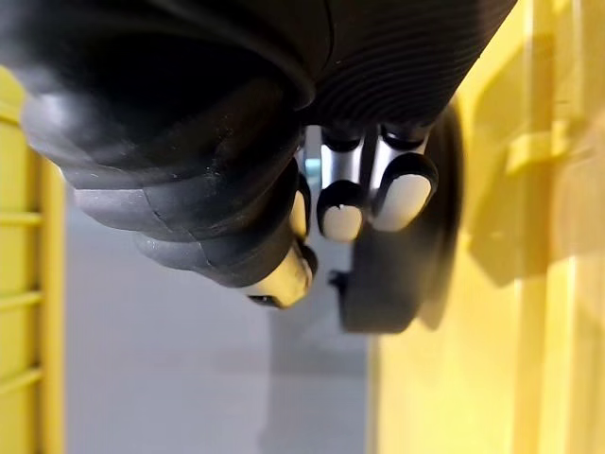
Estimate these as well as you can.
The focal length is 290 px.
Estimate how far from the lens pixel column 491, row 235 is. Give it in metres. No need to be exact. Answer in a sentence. The z-distance from the camera to pixel column 491, row 235 is 0.13 metres.
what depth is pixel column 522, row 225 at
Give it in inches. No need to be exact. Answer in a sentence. The z-distance from the camera to pixel column 522, row 225 is 4 inches.
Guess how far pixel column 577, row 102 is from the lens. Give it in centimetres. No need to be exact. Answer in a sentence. The range from the camera to pixel column 577, row 102 is 9 centimetres.
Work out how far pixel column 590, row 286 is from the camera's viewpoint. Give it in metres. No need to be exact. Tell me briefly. Pixel column 590, row 286 is at a depth of 0.06 metres.
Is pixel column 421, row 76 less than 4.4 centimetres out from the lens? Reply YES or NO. NO
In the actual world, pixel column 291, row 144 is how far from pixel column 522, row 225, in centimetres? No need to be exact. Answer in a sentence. A straight line from pixel column 291, row 144 to pixel column 522, row 225 would be 10 centimetres long.
